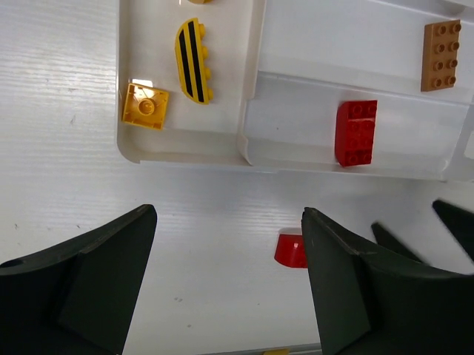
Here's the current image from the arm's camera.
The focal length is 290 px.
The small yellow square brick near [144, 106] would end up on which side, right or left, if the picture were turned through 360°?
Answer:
left
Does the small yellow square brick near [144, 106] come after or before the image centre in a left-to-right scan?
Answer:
before
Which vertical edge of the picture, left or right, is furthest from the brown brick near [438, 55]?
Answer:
left
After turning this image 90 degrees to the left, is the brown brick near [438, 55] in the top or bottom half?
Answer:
top
